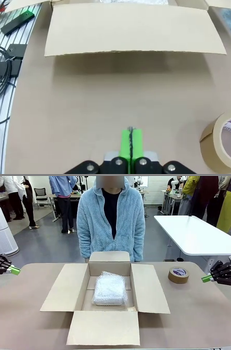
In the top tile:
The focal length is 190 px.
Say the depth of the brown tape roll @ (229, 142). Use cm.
About 30.8 cm.
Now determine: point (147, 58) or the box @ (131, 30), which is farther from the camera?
Point (147, 58) lies farther out.
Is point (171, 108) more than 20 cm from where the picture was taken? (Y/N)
Y
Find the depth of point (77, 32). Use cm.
Looks like 30.9 cm.
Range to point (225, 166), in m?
0.247 m, roughly.
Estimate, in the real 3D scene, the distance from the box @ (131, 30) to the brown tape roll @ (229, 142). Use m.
They're about 0.291 m apart.
